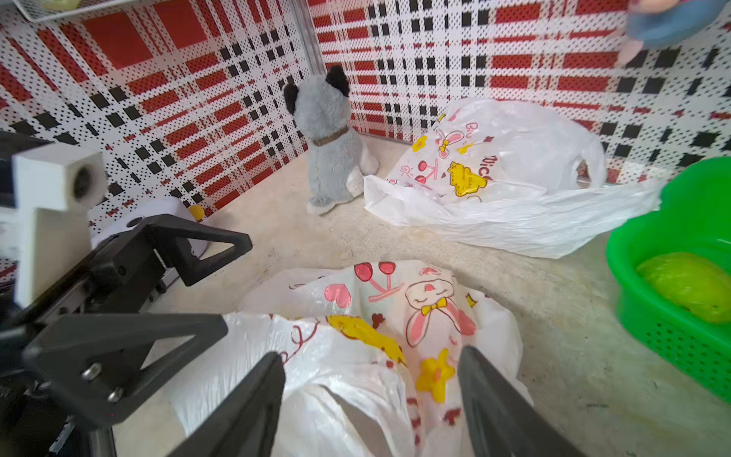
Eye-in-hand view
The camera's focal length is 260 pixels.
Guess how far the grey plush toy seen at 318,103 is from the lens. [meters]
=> 0.466 m
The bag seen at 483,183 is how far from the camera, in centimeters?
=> 42.4 cm
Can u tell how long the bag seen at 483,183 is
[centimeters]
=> 39.6 cm
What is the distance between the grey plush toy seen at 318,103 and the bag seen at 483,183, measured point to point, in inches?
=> 12.5 in
